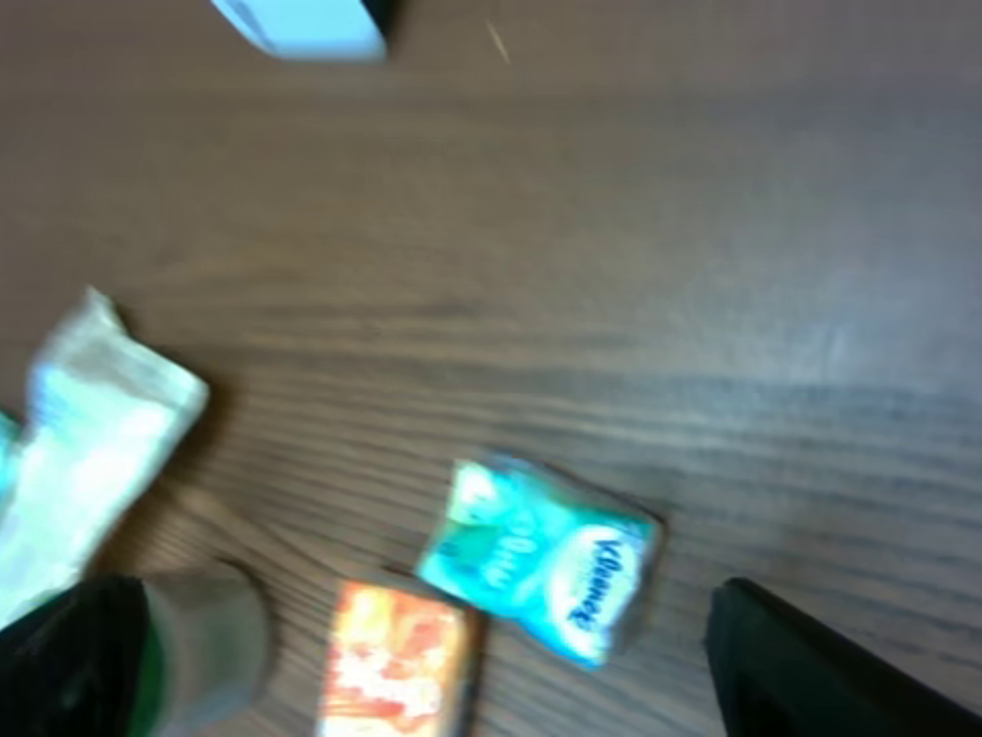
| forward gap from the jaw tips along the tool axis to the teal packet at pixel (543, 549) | 10.0 cm |
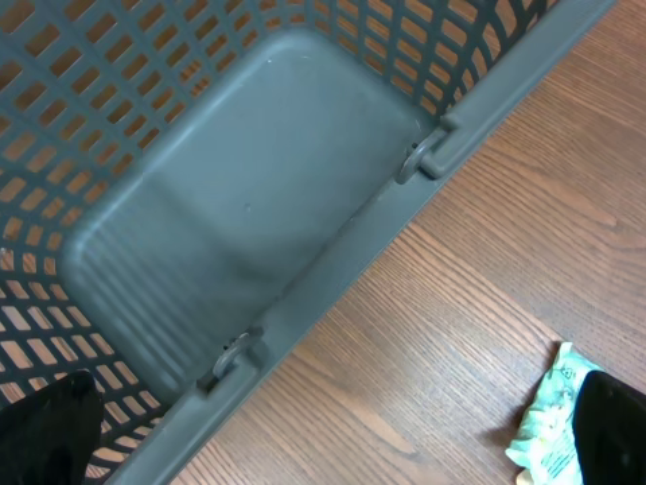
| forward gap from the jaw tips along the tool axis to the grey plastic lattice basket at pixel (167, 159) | 37.0 cm |
